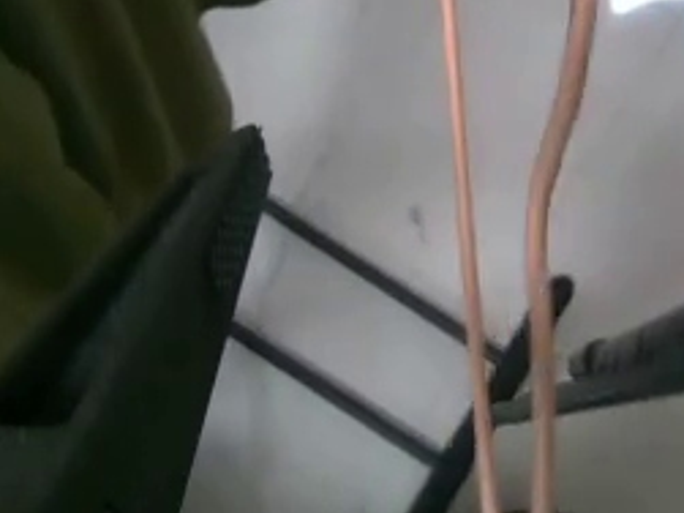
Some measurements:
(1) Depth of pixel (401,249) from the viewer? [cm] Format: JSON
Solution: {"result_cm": 112.5}
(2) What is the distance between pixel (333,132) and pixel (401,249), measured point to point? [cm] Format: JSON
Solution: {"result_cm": 17.7}
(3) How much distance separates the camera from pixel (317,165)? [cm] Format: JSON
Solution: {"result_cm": 114.6}
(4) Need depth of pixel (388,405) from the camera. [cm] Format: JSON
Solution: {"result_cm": 108.5}
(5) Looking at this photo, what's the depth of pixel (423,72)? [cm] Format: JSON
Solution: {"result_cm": 117.7}
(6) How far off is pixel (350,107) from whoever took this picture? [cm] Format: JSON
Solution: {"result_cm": 116.4}
